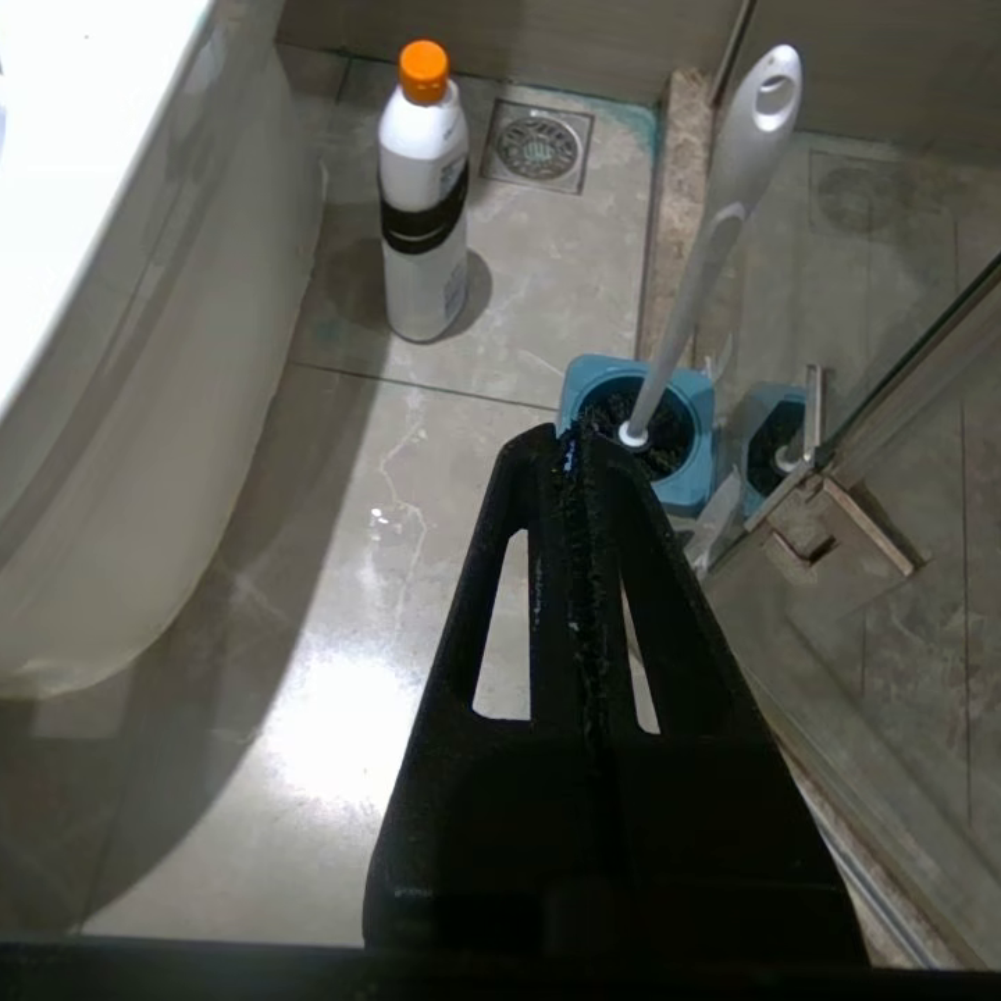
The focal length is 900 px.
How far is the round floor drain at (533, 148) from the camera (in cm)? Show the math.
True size ≈ 7.8 cm
Opposite edges: (497, 148), (577, 148)
Apparent size = 577 - 497 = 80 px
Distance = focal length × true size / apparent size = 900 × 7.8 / 80 = 87.8 cm
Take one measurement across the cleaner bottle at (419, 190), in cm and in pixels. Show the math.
True size ≈ 6.2 cm
Opposite edges: (380, 190), (466, 190)
Apparent size = 466 - 380 = 86 px
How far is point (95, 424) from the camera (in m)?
0.39
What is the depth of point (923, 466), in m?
0.34
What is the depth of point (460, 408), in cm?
75.5
